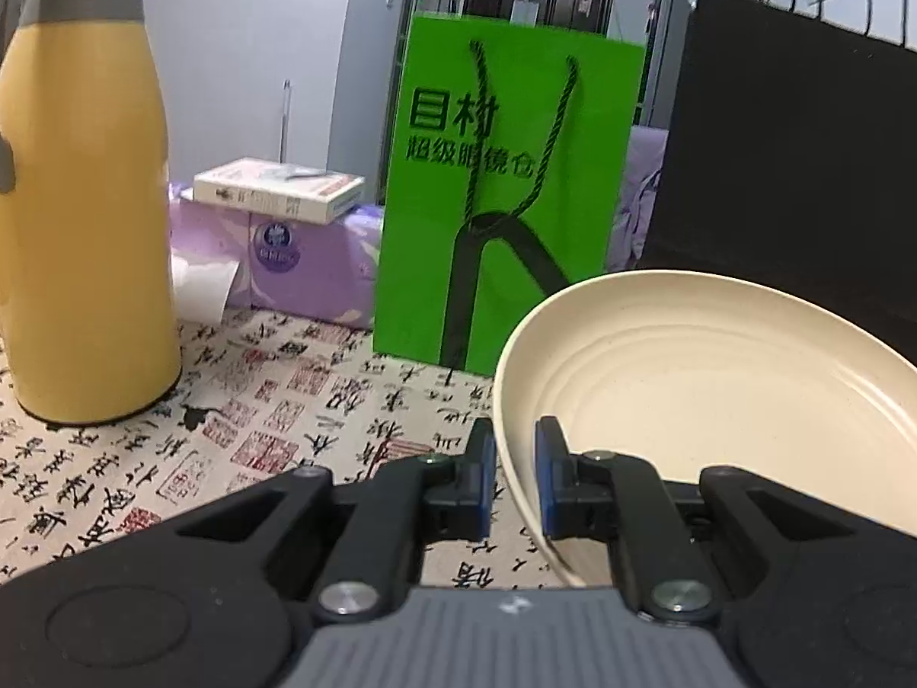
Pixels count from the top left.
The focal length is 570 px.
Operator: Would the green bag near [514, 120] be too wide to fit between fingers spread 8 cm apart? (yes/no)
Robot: yes
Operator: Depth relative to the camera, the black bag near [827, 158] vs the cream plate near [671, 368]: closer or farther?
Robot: farther
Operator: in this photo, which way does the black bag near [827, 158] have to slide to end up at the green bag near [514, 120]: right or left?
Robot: left
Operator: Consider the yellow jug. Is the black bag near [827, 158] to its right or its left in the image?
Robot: right
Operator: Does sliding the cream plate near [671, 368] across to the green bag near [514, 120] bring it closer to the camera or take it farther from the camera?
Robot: farther
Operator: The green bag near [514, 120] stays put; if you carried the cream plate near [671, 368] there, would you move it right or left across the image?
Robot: left
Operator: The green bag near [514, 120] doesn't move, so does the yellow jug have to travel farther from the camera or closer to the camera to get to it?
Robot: farther
